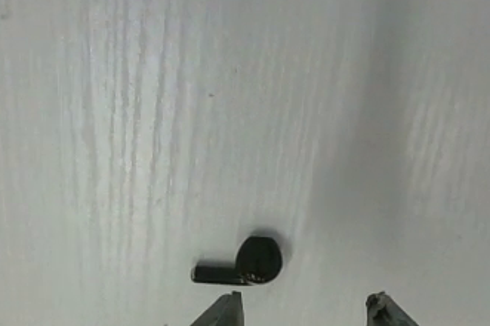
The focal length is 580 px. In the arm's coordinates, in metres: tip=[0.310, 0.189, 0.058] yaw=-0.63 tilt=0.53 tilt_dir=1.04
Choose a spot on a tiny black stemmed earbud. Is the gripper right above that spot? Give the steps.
Tiny black stemmed earbud: at (258, 264)
Spot straight below the gripper: (314, 236)
Error right in the image ≈ -0.019 m
Error up in the image ≈ -0.008 m
Image right, in the arm's axes = (cos(yaw), sin(yaw)) = (cos(-0.63), sin(-0.63)) = (0.808, -0.589)
Image up, in the arm's axes = (-sin(yaw), cos(yaw)) = (0.589, 0.808)
Move = error right × image right + error up × image up = -0.019 × (0.808, -0.589) + (-0.008) × (0.589, 0.808) = (-0.020, 0.005) m
Target = tip + move = (0.310, 0.189) + (-0.020, 0.005) = (0.290, 0.194) m
Length of the move = √((-0.020)² + 0.005²) = 0.021 m
Lined up (within 0.02 m)? 0.021 ≥ 0.02, so no
